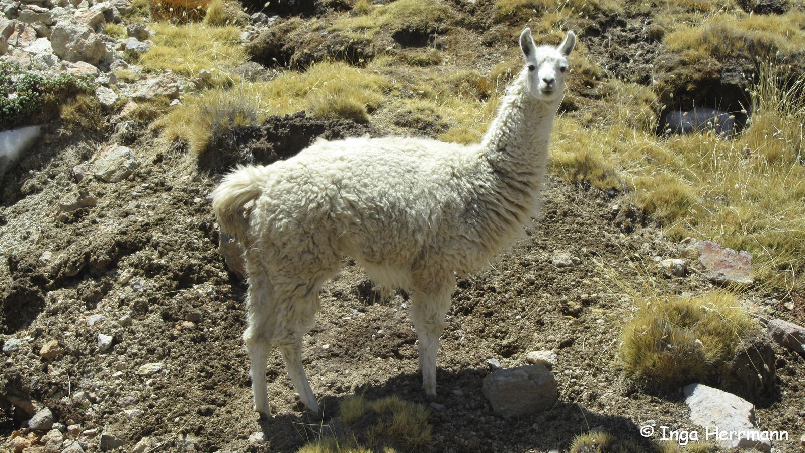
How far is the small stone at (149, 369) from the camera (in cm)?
635.2
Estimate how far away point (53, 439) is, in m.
5.82
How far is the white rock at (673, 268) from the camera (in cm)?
712.9
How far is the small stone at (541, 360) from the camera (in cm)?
614.5
